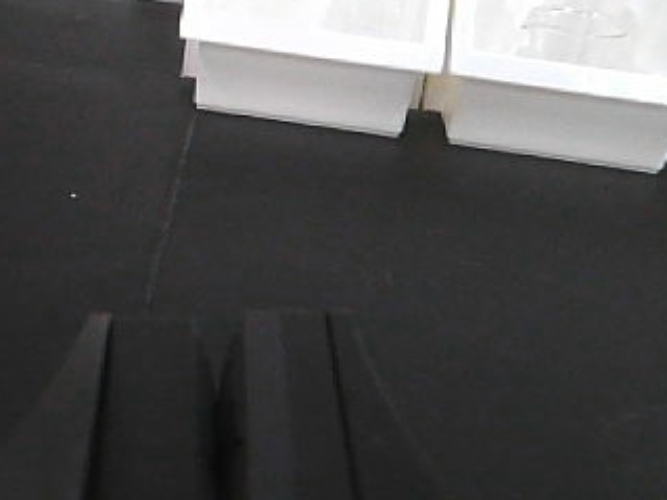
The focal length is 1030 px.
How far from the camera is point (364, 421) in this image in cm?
9.7

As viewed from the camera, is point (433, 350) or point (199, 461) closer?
point (199, 461)

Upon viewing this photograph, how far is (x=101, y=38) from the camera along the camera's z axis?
27.54 inches

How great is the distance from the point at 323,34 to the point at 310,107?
0.166 feet

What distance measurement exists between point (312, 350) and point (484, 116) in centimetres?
53.8

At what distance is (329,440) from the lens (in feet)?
0.307

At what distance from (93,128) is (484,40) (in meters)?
0.236

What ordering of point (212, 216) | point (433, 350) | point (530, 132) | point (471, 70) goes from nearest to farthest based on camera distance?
point (433, 350) → point (212, 216) → point (471, 70) → point (530, 132)

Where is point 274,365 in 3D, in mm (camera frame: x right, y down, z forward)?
(-6, 11, 102)

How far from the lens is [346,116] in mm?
626

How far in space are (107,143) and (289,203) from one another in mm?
111

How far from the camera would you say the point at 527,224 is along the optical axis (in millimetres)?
564

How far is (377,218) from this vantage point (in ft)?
1.775

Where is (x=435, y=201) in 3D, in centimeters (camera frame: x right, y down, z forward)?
(5.5, -2.6, 56.9)

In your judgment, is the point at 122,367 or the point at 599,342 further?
the point at 599,342

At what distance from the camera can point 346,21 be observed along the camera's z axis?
73.5cm

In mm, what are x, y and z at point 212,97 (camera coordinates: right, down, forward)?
(-73, -92, 621)

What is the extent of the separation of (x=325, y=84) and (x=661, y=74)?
0.207m

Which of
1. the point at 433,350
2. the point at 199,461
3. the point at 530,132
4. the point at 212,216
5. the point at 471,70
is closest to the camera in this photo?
the point at 199,461

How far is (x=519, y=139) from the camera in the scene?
0.637m

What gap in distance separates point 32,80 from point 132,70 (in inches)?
2.83

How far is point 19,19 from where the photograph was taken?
70.6cm
